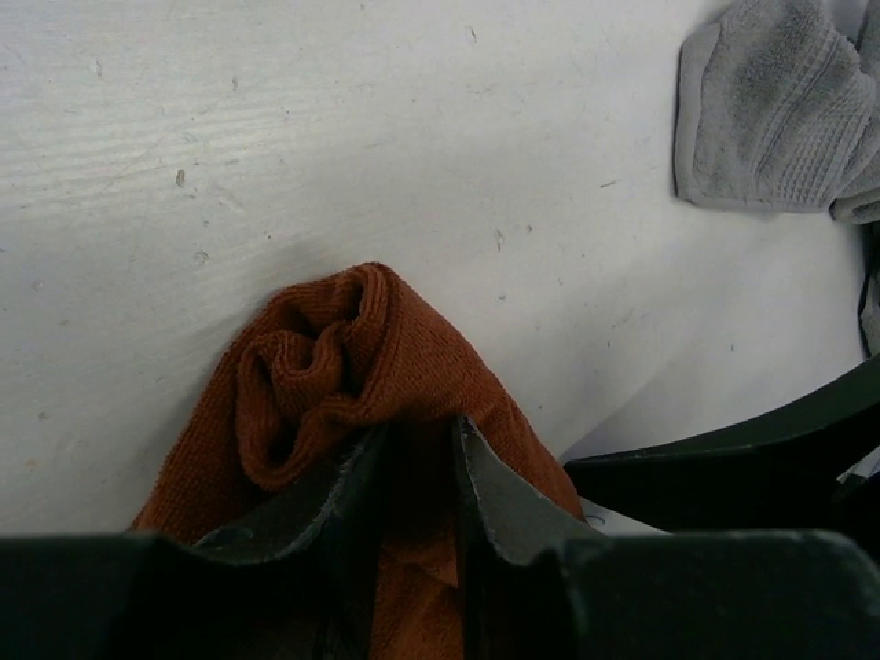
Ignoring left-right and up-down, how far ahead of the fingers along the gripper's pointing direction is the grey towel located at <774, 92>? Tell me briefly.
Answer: Looks like 0.171 m.
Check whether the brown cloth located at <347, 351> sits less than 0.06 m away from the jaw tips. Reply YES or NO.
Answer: YES
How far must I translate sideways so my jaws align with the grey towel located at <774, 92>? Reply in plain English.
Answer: For the grey towel located at <774, 92>: 0.164 m to the right.
